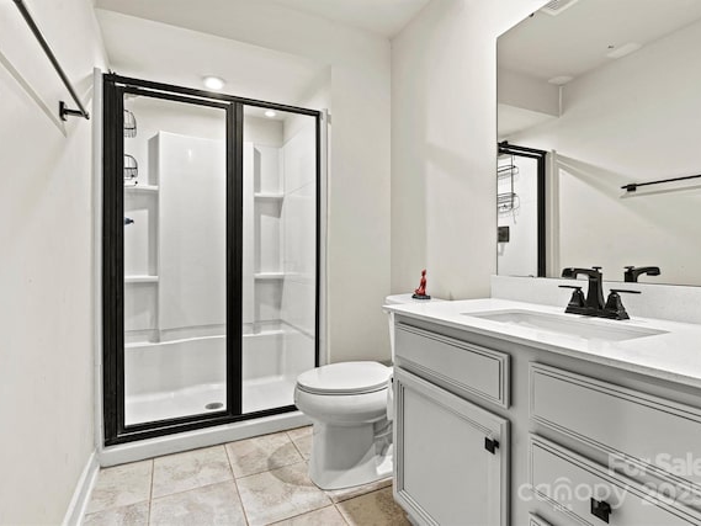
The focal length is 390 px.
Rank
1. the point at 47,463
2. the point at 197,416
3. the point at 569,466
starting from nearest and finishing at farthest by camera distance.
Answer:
1. the point at 569,466
2. the point at 47,463
3. the point at 197,416

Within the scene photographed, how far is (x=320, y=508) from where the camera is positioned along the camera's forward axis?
5.20 feet

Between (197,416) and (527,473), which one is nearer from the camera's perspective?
(527,473)

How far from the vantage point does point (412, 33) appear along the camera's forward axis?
2.34m

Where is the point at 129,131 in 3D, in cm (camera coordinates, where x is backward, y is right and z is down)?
(-218, -124, -74)

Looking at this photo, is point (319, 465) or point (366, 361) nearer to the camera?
point (319, 465)

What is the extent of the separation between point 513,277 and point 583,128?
64 centimetres

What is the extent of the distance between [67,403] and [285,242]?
5.18 ft

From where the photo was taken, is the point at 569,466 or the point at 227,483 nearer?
the point at 569,466

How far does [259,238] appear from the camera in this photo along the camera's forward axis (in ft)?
8.56

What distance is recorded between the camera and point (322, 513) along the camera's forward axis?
1553mm

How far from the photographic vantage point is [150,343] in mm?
2381

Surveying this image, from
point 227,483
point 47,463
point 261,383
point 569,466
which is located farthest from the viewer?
point 261,383

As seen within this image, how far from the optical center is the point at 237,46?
215 centimetres

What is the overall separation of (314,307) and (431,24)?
1.76m

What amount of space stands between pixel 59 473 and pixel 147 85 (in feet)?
5.81

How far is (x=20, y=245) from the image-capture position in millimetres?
954

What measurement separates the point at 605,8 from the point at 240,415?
2.46 meters

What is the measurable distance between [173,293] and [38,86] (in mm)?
1564

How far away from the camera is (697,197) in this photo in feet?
3.81

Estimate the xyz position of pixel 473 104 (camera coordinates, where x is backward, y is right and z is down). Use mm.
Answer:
(-1939, 602, -778)

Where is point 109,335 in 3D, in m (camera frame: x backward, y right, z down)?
(-1.95, -1.22, 0.37)

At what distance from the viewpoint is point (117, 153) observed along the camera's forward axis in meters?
1.96
